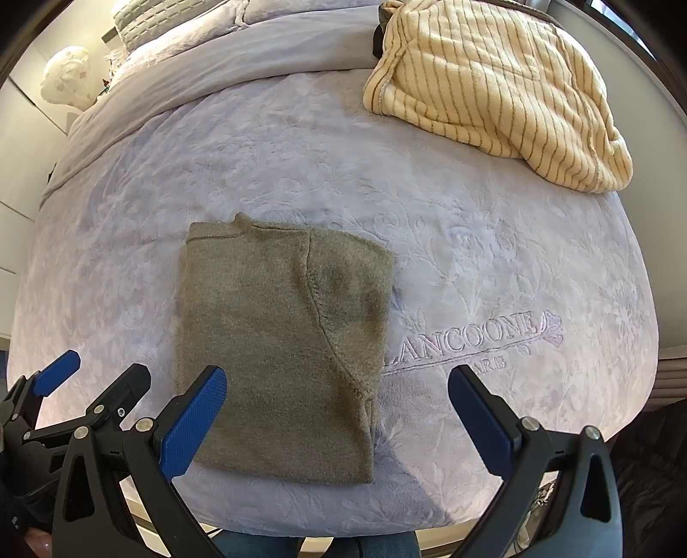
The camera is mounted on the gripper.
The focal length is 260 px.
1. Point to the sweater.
(278, 335)
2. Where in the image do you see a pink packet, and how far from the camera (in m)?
not in this picture
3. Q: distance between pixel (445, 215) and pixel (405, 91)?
around 0.224 meters
